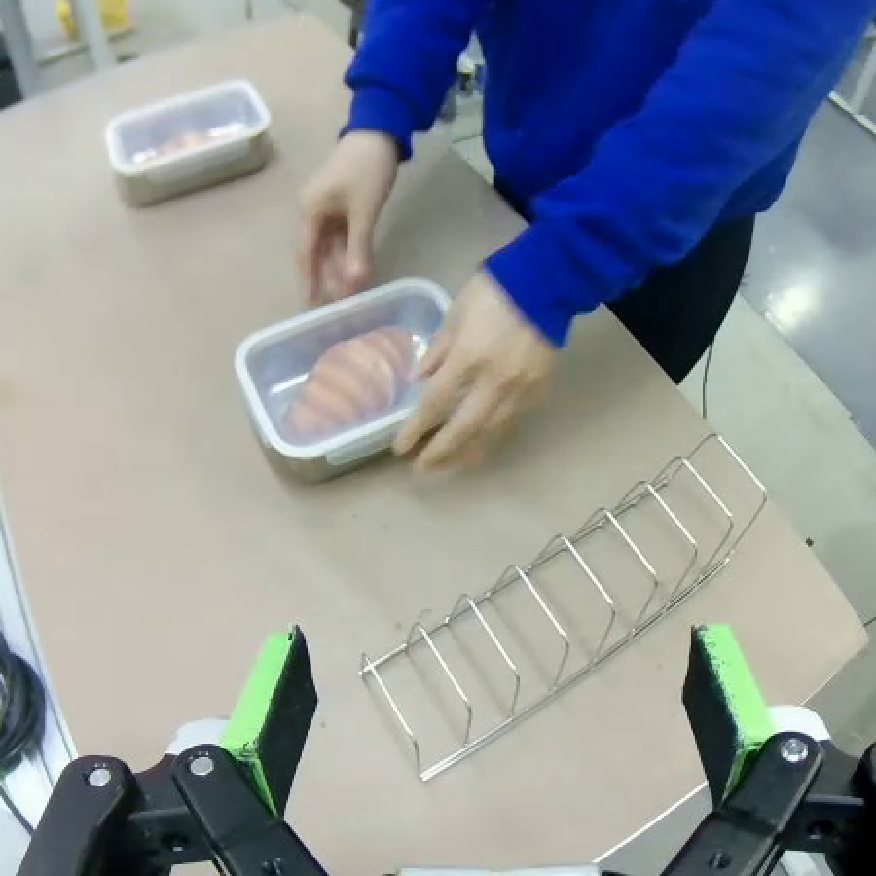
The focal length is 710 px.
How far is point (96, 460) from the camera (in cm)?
60.3
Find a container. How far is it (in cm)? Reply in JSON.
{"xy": [277, 359], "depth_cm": 61.1}
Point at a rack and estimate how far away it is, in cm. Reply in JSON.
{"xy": [472, 672], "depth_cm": 47.8}
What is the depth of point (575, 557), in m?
0.515
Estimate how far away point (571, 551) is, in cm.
51.6
